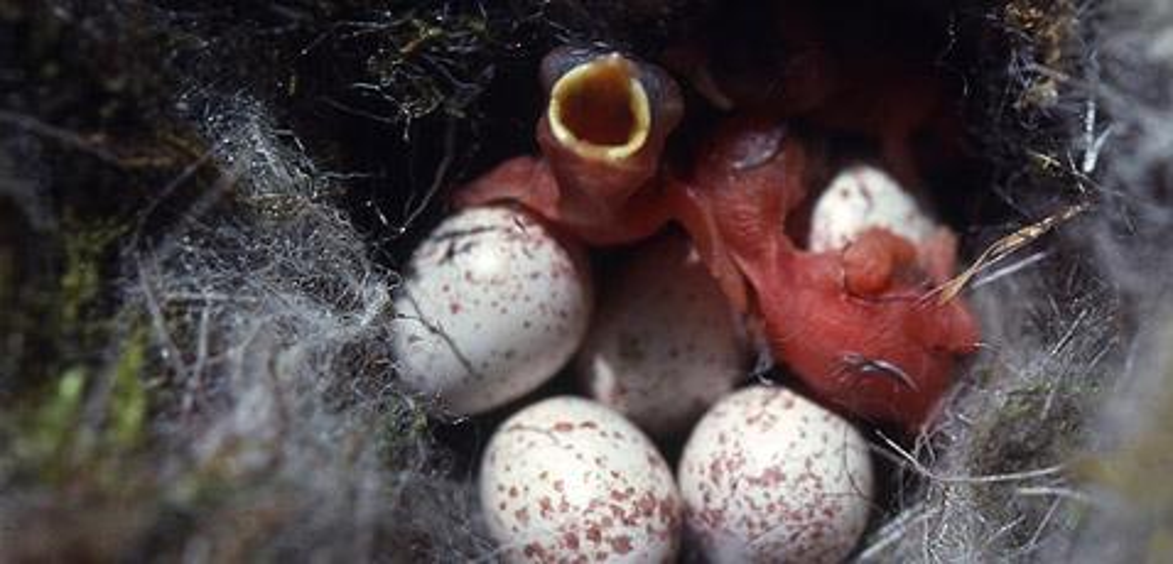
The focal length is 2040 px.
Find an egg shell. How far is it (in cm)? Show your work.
Pixel: (489, 310)
Edge pixels: (418, 391), (550, 234)
Size in the image = √((550 - 418)² + (391 - 234)²) = 205 px
Actual size ≈ 1.4 cm
Depth = focal length · actual size / size in the image = 2040 · 1.4 / 205 = 13.9 cm
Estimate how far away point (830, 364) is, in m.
0.146
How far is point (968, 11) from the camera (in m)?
0.142
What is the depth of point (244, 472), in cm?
11.9
